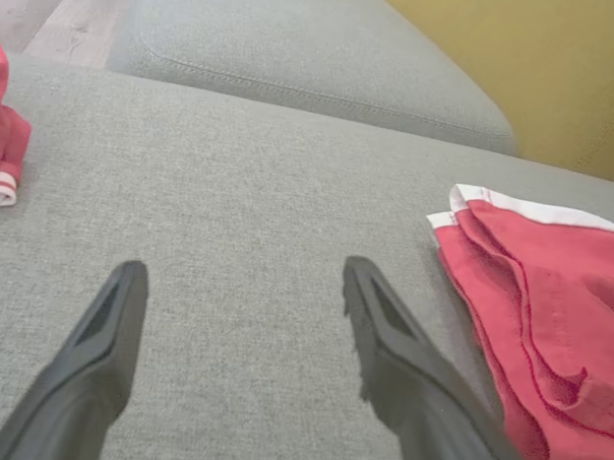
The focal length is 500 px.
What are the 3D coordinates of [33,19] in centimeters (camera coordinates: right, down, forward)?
(-78.3, -60.7, 133.2)

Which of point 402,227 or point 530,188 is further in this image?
point 530,188

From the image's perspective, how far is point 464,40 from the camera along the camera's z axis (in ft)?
3.151

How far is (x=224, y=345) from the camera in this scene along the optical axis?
203mm

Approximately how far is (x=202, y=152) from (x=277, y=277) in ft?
0.375

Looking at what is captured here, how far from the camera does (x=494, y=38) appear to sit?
88.2 centimetres

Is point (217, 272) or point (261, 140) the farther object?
point (261, 140)

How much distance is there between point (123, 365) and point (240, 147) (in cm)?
26.6

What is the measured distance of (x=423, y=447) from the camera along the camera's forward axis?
73 millimetres

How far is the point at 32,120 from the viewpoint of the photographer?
285 mm

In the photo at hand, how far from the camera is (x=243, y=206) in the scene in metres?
0.280

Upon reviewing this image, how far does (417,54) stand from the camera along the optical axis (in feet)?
2.542

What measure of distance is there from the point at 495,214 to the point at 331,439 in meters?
0.157

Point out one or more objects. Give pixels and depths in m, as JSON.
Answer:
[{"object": "garment", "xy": [558, 331], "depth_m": 0.229}]

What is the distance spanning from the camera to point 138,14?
0.642 metres

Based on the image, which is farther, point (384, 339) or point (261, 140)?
point (261, 140)

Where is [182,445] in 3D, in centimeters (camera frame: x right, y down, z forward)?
(-4.3, 7.5, 16.7)

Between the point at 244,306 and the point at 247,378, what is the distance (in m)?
0.037
